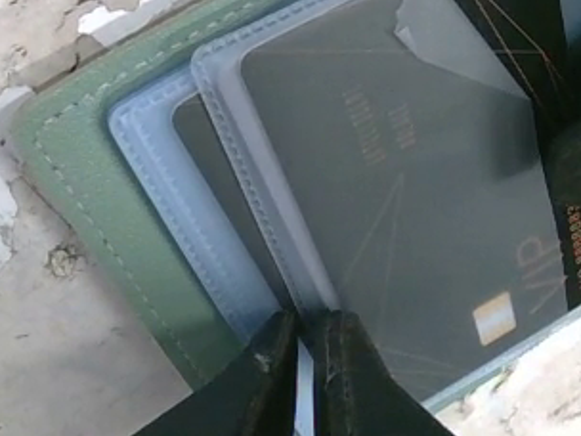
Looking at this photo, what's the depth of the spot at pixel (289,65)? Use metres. about 0.128 m
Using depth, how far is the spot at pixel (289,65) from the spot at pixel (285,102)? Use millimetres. about 6 mm
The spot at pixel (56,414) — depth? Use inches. about 5.8 in
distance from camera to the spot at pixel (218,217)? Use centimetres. about 13.5 cm
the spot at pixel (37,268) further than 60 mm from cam yes
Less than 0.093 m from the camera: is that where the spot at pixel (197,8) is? no
